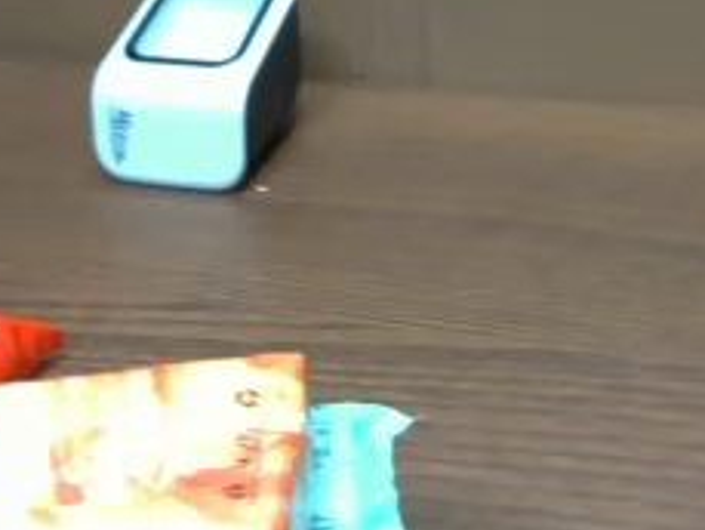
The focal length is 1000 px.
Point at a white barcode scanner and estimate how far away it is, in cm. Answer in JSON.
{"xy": [192, 97], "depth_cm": 51.7}
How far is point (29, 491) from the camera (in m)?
0.17
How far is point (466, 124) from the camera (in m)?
0.60
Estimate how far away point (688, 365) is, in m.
0.40
